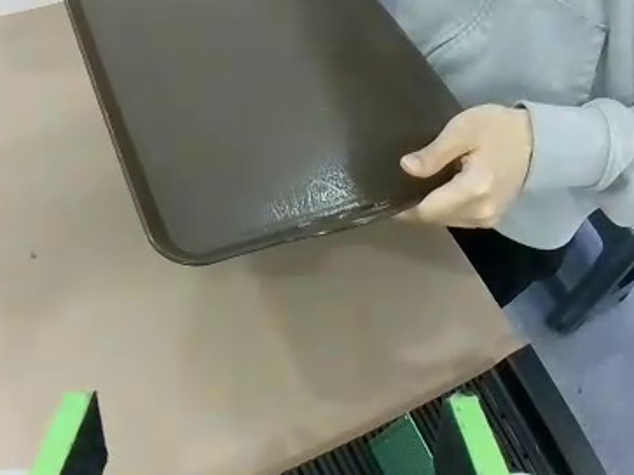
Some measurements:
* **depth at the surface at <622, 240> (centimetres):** 131.7
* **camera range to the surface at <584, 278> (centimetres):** 149.2
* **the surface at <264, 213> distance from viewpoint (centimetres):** 44.1
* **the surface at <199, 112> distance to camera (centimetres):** 47.8
